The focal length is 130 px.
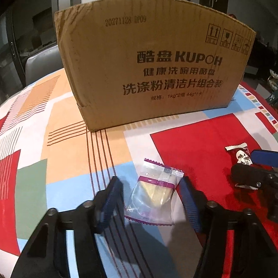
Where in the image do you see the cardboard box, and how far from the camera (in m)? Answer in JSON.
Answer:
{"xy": [151, 64], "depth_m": 0.112}

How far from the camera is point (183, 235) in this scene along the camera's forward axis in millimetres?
90

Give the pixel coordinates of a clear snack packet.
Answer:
(155, 192)

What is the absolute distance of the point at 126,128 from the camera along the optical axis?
0.560ft

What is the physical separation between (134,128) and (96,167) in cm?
6.9

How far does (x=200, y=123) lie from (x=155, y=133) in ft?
0.228

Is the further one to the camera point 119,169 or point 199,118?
point 199,118

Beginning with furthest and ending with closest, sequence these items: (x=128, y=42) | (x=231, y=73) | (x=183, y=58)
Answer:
(x=231, y=73), (x=183, y=58), (x=128, y=42)

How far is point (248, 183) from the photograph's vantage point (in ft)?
0.266

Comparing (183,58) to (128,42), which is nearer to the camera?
(128,42)

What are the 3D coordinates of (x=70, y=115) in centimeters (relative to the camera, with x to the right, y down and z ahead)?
(-11.6, -4.0, 19.7)

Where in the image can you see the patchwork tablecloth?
[31,184]

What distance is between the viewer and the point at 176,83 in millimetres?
137

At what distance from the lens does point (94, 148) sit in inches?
6.07

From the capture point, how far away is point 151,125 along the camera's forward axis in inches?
6.80

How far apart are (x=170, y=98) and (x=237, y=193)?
5.44 inches

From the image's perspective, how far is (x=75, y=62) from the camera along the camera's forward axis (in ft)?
0.299

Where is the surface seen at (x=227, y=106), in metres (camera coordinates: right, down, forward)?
(0.157, -0.062, 0.193)

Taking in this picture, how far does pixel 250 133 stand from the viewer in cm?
15.9

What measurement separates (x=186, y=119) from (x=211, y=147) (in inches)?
2.14
